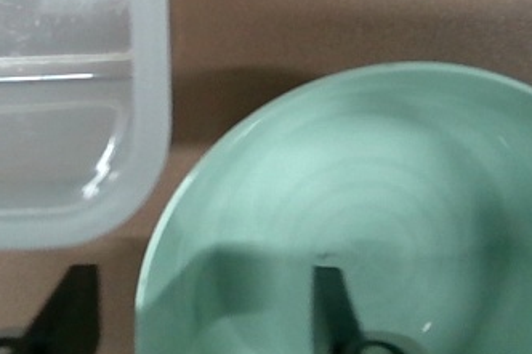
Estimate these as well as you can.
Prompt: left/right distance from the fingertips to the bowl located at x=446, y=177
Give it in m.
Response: 0.067 m to the right

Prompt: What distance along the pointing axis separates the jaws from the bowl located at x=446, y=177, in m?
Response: 0.013 m

